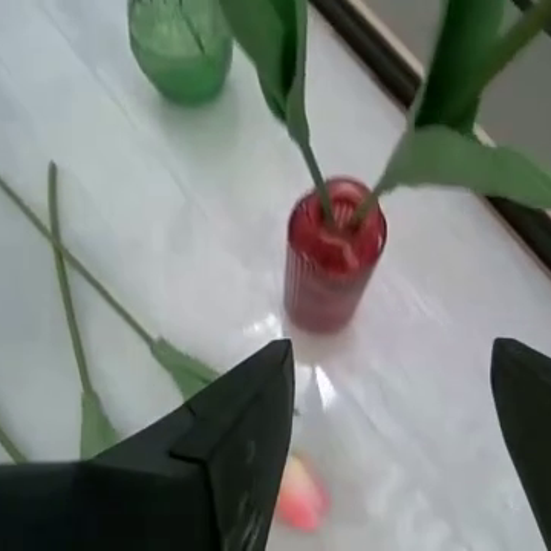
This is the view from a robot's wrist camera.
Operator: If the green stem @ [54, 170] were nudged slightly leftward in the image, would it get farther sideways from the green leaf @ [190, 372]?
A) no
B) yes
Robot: B
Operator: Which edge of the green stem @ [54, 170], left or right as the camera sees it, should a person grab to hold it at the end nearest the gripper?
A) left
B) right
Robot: B
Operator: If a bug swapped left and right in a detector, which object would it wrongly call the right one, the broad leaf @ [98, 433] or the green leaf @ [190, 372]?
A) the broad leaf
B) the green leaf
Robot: A
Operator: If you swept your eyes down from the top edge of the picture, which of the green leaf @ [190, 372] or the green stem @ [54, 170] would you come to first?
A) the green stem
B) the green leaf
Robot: A
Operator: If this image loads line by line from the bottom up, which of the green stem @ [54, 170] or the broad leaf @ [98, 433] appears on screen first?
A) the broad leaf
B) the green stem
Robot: A
